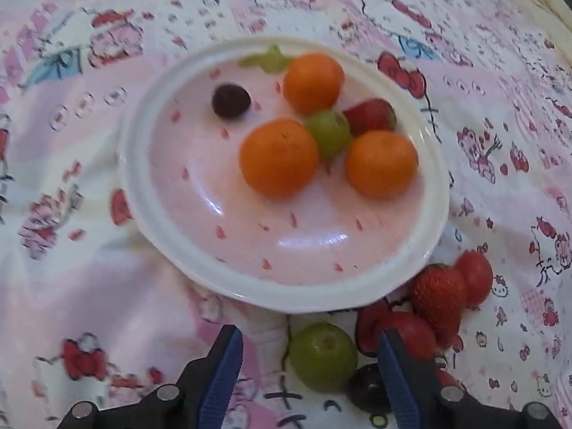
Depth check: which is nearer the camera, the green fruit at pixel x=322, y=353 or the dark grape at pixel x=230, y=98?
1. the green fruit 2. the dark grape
1. the green fruit
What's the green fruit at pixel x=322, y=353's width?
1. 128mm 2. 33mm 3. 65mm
2. 33mm
